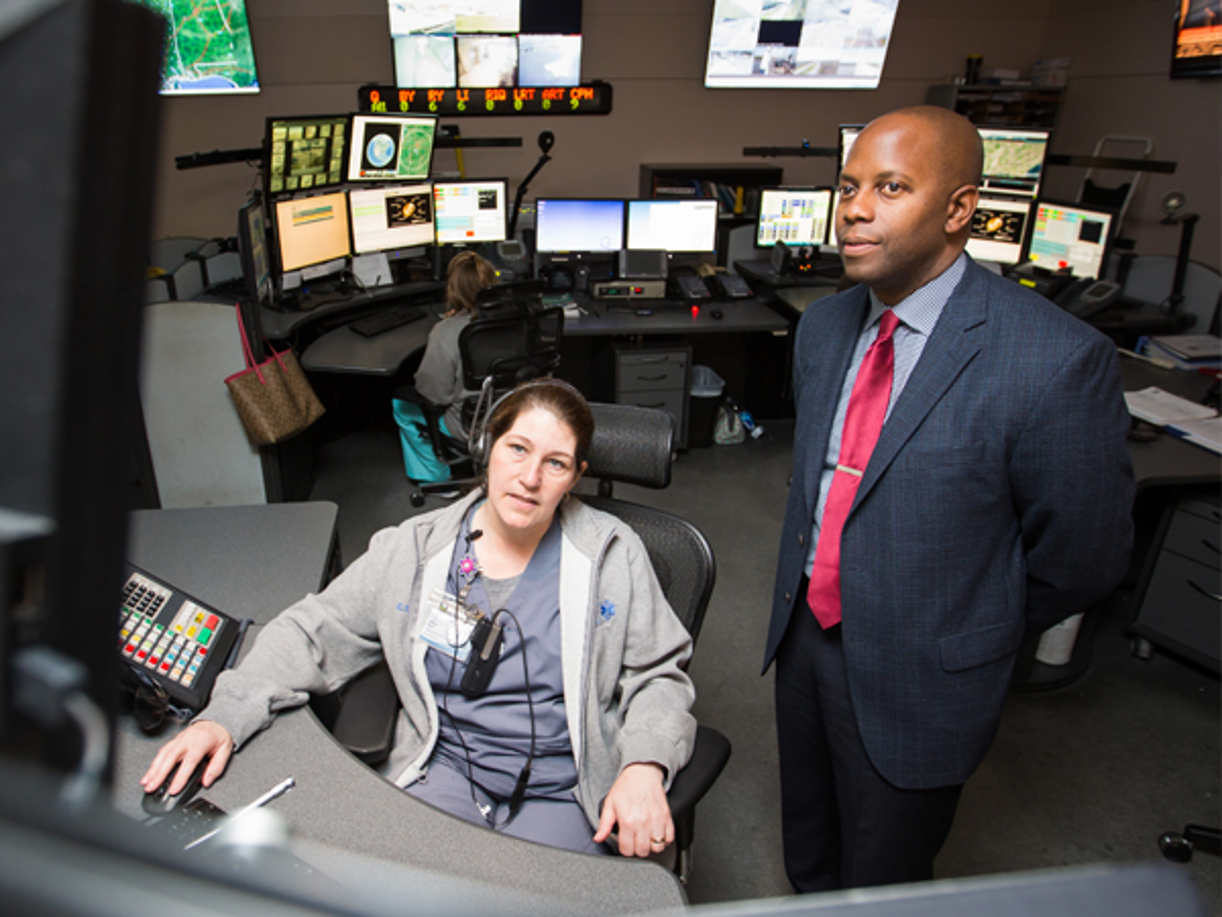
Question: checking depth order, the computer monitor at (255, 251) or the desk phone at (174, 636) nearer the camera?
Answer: the desk phone

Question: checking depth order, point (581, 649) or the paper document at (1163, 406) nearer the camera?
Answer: point (581, 649)

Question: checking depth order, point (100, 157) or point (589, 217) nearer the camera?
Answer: point (100, 157)

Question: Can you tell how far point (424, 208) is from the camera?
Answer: approx. 3.59 meters

